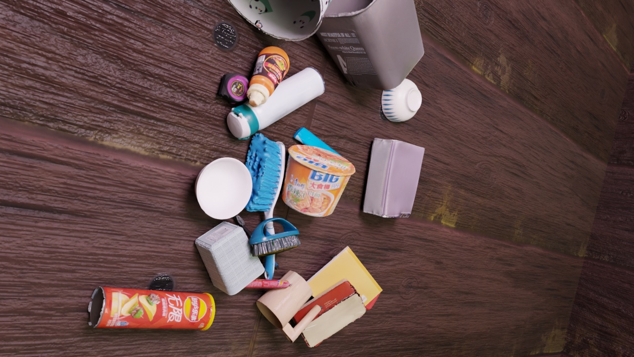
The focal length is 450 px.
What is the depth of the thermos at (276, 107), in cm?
94.1
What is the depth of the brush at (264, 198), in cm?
96.3
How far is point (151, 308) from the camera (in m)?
0.799
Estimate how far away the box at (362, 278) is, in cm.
120.1
